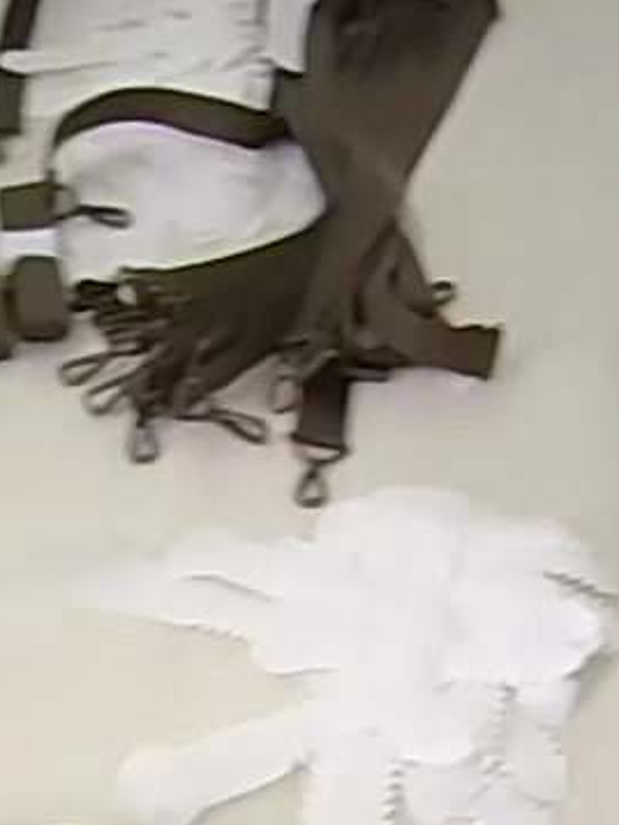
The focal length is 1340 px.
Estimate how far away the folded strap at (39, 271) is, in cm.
99.7
